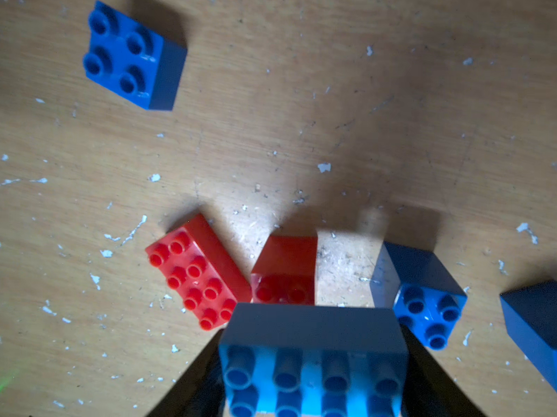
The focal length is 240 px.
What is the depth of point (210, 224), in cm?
15.1
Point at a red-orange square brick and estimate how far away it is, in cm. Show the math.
Position in the image: (283, 273)
Opposite edges: (253, 268), (315, 270)
Size in pixels = sqrt((315 - 253)^2 + (270 - 268)^2) = 62 px
Actual size: about 3.1 cm
Depth = focal length * actual size / size in pixels = 240 * 3.1 / 62 = 12.0 cm
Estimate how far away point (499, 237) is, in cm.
13.7
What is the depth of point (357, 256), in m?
0.15
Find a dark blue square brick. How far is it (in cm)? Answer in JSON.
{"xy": [425, 299], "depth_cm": 10.7}
